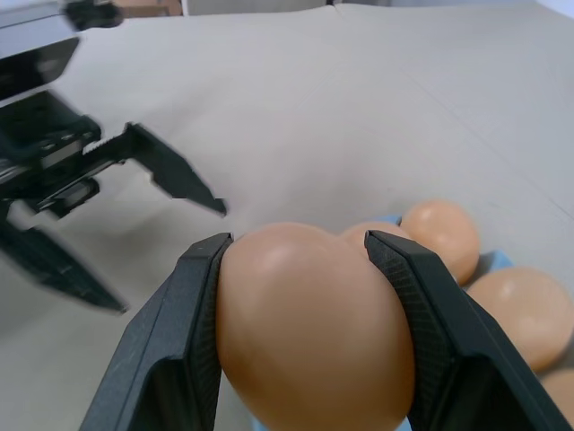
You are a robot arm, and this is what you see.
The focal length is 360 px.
Of the two, point x=62, y=209 and the tan egg at x=310, y=331, the farther is point x=62, y=209.
The estimated distance from the tan egg at x=310, y=331 to point x=62, y=209 is 15.6 cm.
In the depth comparison of point x=75, y=269 and point x=215, y=325, the closer one is point x=215, y=325.
From where the picture was taken, point x=550, y=345 is about 15.0 cm away.
Point x=30, y=263 is at a depth of 13.9 cm.
The direct distance between point x=32, y=171 and point x=215, y=325 works out to 12.8 cm.
Point x=30, y=96 is at a depth of 15.2 cm.
The distance from the camera to point x=32, y=171 comes out to 15.1 cm.
